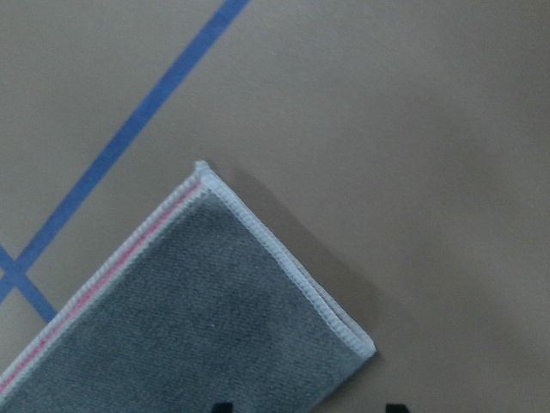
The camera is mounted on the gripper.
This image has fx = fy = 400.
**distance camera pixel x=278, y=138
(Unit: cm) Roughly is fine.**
19 centimeters.

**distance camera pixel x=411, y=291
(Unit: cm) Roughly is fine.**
18 centimeters.

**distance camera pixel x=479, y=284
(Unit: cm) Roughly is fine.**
17 centimeters.

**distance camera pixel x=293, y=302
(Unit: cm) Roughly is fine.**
19 centimeters.

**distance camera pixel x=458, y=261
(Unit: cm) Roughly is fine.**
17 centimeters.

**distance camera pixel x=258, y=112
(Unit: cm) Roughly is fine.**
19 centimeters.

